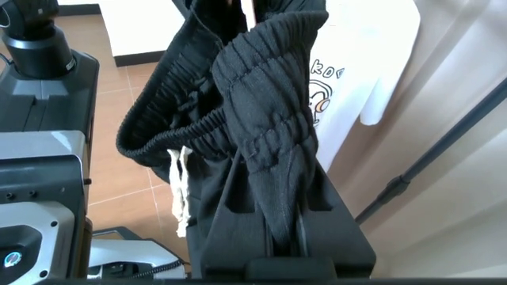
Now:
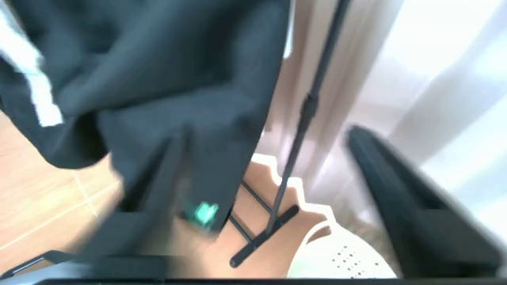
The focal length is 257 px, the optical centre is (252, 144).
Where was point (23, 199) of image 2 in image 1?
[104, 171]
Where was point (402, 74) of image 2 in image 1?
[491, 175]
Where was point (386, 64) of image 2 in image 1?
[476, 160]
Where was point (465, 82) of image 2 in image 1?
out of view
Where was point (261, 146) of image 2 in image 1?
hidden
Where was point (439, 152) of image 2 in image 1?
out of view
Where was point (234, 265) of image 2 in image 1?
out of view
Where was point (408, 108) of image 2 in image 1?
[488, 207]
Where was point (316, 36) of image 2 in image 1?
[409, 112]
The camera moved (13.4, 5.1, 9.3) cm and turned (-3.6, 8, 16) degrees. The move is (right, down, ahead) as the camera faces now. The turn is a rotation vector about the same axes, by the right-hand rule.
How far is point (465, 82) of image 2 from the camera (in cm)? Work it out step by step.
In image 1: out of view, so can't triangulate
Estimated depth ≈ 53.3 cm
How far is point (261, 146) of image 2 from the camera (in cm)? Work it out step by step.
In image 1: hidden, so can't triangulate
Estimated depth ≈ 135.6 cm
